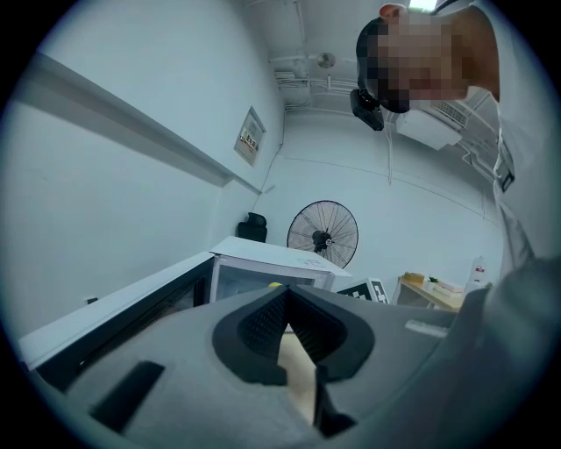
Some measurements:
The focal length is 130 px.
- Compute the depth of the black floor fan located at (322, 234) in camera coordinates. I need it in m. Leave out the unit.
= 1.26
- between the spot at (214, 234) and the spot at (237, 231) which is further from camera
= spot at (237, 231)
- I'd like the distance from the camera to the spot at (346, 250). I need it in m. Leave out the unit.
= 1.26
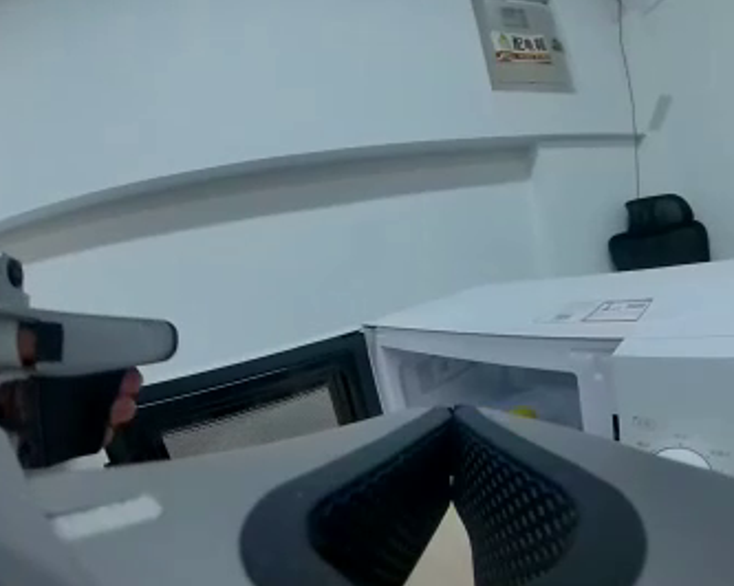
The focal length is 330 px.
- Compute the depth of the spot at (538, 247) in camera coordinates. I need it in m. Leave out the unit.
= 1.29
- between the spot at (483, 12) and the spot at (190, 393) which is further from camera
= spot at (483, 12)
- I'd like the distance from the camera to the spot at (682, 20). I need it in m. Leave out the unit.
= 0.74
